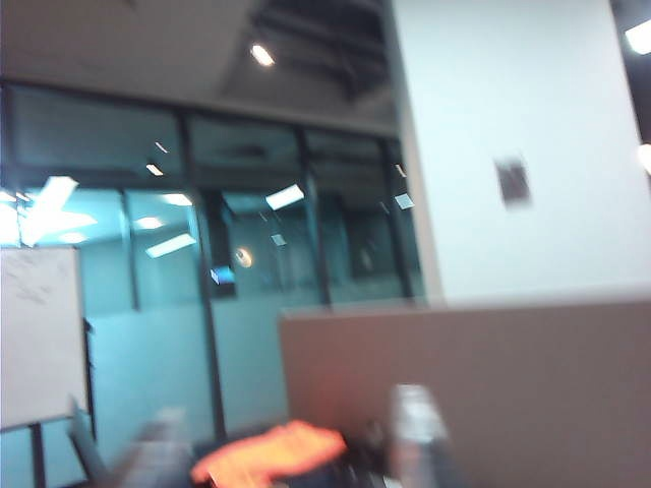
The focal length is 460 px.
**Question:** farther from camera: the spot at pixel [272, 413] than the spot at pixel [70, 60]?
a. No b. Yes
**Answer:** b

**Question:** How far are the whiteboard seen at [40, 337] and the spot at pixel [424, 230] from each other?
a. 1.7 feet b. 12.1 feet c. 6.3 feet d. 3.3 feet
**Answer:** c

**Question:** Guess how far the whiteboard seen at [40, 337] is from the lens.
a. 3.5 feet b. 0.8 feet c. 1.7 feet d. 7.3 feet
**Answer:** d

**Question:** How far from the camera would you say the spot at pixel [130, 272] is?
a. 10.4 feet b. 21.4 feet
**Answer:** a

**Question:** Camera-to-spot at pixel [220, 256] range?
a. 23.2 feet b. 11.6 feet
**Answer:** b

